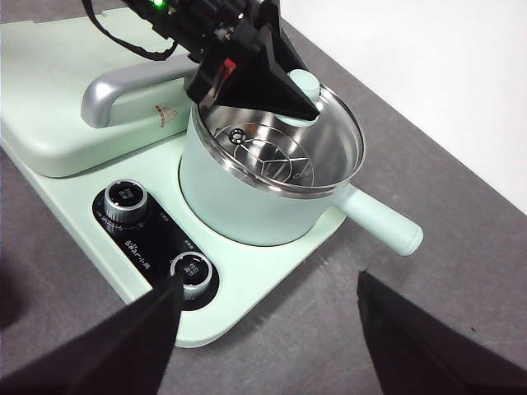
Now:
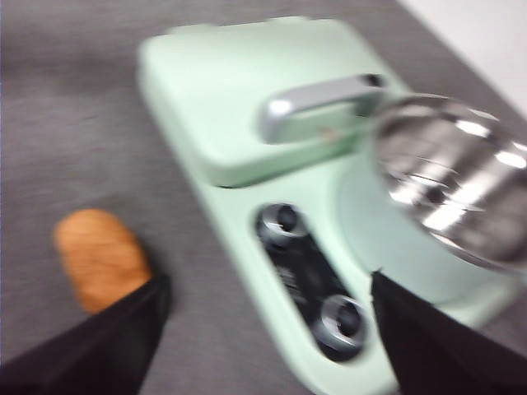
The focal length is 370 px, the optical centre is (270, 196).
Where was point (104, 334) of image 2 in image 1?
on the gripper
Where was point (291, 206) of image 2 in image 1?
[134, 185]
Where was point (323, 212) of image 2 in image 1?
[169, 186]
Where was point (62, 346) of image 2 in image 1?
on the gripper
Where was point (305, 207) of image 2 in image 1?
[150, 184]
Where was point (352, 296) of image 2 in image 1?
[201, 251]
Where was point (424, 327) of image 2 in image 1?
on the gripper
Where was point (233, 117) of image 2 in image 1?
[56, 107]
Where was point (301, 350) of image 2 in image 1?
hidden
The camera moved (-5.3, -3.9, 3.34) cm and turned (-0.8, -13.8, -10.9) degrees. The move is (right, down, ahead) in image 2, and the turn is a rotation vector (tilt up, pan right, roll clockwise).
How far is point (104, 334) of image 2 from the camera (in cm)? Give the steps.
Match in image 1: it moves with the camera, so can't triangulate
Estimated depth ≈ 8.3 cm
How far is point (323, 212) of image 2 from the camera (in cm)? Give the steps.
Match in image 1: (169, 186)
Lens distortion: small
Corrected for the turn = (169, 186) rotated by (0.8, 13.8, 10.9) degrees = (264, 171)
Shift in x = 264 - 323 = -59 px
Pixels from centre = 264 - 270 = -6 px
Depth = (focal length · move right - pixels from centre · move ahead) / shift = (370 · (-5.3) - (-6) · 3.34) / (-59) = (-1961 - (-20.04)) / (-59) = -1940.96 / (-59) = 32.9 cm
